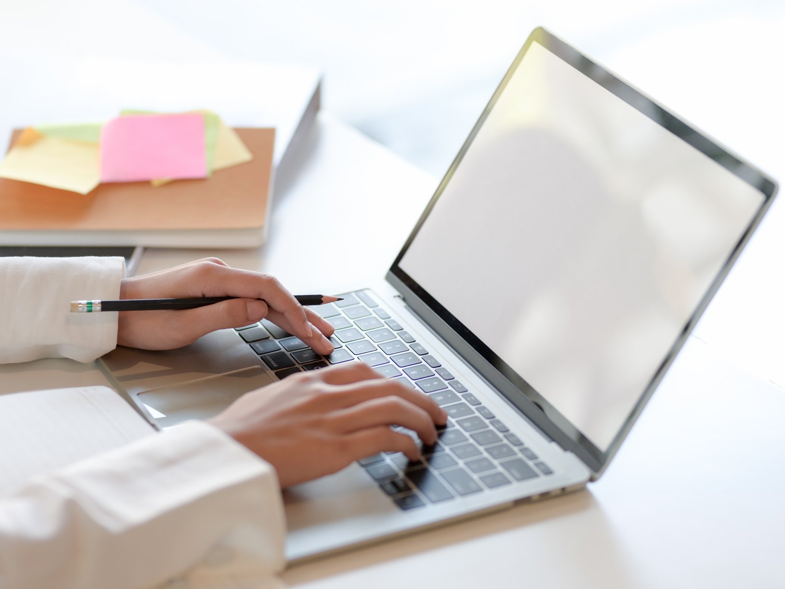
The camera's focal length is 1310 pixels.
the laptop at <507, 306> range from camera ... 82.3 centimetres.
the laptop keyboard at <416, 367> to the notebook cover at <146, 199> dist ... 28.6 centimetres.
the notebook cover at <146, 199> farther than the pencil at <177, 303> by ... 16.4 centimetres.
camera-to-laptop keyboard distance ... 83.3 centimetres.
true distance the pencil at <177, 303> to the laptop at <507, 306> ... 20.8 centimetres.
